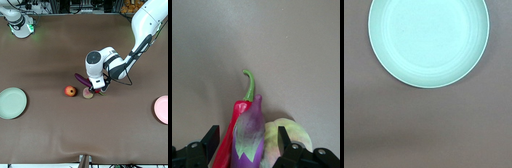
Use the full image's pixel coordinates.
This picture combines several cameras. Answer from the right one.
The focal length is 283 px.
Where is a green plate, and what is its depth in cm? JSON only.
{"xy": [428, 25], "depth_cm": 54.0}
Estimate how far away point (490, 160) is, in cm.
61.6
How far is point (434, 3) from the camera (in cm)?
53.0
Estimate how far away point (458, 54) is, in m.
0.55
